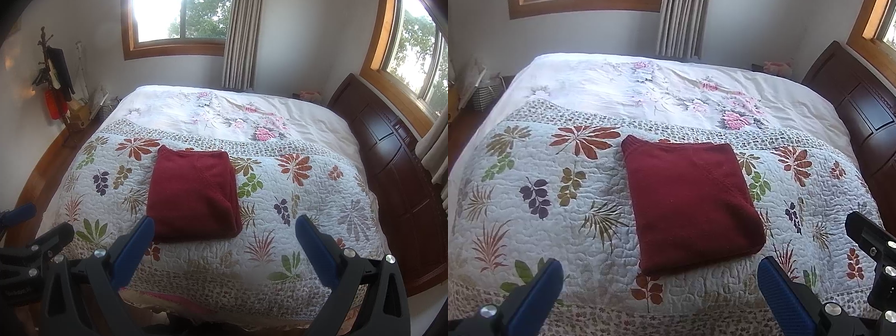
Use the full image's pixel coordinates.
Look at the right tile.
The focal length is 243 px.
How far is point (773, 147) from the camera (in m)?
0.713
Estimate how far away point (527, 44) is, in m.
1.697
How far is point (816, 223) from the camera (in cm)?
60.6
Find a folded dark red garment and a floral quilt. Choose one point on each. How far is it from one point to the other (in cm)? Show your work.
Folded dark red garment: at (692, 203), depth ≈ 43.1 cm
Floral quilt: at (510, 197), depth ≈ 44.0 cm
Difference across the image ≈ 37.1 cm
Depth difference = 44.0 - 43.1 = 0.9 cm
Distance = √(difference across the image² + depth difference²) = √(37.1² + 0.9²) = 37.1 cm
